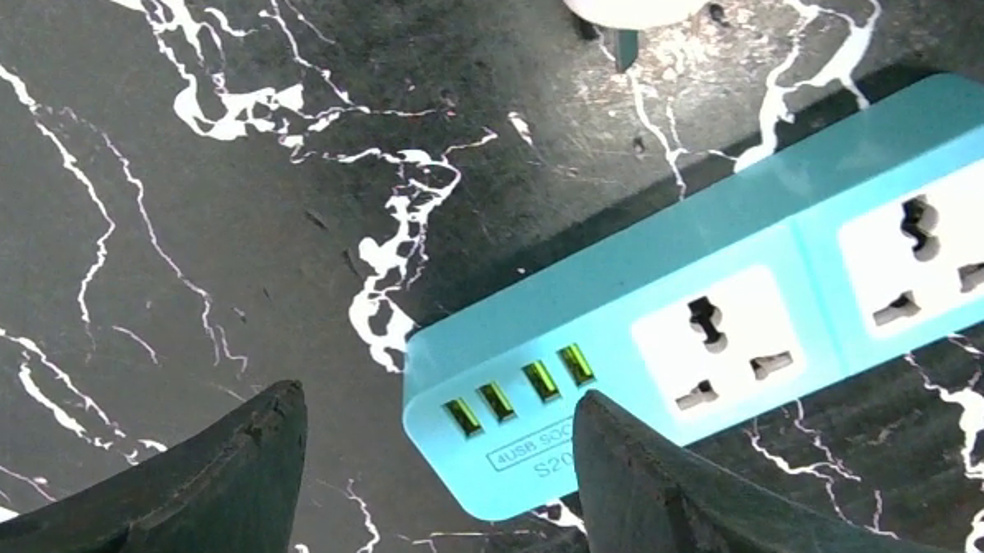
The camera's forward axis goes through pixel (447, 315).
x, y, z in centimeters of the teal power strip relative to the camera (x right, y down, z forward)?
9.8, -1.8, 15.5
